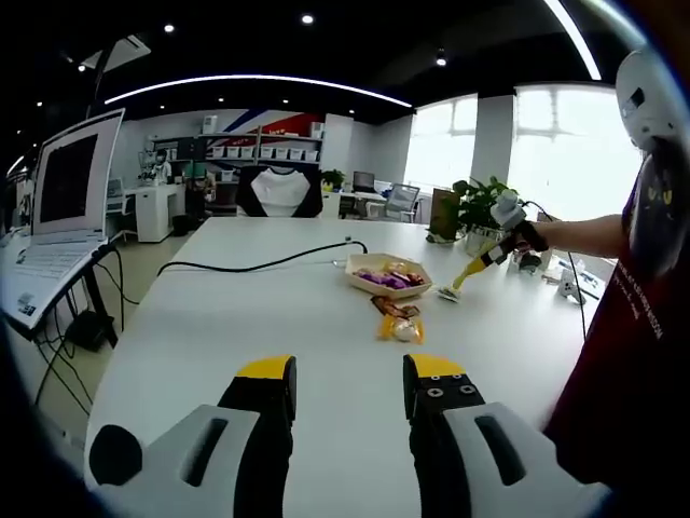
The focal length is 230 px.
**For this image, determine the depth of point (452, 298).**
It's roughly 48cm from the lens.

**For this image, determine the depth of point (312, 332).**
It's roughly 33cm from the lens.

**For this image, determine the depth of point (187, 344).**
It's roughly 24cm from the lens.

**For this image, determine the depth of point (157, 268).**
It's roughly 173cm from the lens.

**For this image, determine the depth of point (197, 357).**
It's roughly 23cm from the lens.

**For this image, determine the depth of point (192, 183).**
It's roughly 288cm from the lens.

